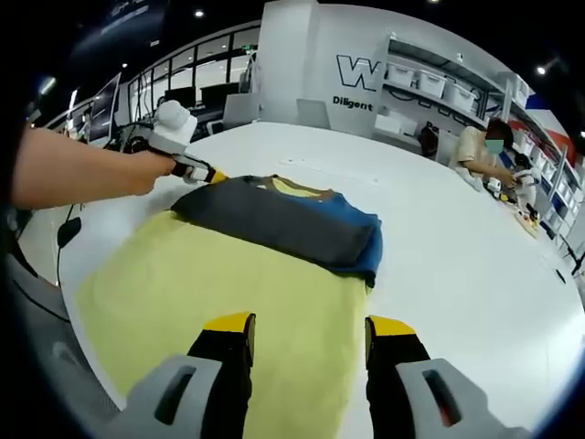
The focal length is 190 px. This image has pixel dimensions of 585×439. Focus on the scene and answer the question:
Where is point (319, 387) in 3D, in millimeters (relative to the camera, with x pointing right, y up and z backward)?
(13, -132, -121)

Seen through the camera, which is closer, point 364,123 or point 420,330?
point 420,330

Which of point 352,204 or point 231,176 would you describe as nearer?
point 352,204

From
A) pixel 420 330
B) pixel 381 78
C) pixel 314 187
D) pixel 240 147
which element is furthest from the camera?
pixel 381 78

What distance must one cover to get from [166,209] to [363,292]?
34.0cm

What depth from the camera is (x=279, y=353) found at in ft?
0.473

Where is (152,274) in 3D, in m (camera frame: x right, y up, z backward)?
(-0.192, -0.057, -0.183)

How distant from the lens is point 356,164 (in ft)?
1.755

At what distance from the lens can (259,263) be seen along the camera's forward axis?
0.726ft

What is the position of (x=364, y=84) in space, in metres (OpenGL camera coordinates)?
(0.766, 1.855, -1.870)

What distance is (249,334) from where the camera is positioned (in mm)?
86

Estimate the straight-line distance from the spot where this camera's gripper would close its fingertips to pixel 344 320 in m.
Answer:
0.061

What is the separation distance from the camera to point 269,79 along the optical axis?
6.283ft

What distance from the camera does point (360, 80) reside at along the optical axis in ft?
6.061

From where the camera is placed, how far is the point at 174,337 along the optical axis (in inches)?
5.33

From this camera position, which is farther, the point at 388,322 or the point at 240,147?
the point at 240,147

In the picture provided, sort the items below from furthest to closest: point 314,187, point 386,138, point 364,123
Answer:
point 364,123 > point 386,138 > point 314,187

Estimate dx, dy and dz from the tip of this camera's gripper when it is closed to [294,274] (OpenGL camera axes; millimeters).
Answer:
(-22, 4, -86)

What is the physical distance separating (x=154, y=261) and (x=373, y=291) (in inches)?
11.08

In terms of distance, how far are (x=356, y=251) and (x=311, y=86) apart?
2663 millimetres

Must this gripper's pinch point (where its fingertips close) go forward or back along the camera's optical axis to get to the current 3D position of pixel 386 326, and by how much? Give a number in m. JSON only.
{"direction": "back", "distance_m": 0.043}

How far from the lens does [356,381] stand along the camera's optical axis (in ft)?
0.412

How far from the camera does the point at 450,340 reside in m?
0.148

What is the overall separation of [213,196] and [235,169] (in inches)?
5.91

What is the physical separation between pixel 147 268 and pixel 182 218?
108 millimetres

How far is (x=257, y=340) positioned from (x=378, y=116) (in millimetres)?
2065

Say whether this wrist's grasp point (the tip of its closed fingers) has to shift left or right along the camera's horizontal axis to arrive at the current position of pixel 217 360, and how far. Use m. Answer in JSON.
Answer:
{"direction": "left", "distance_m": 0.046}
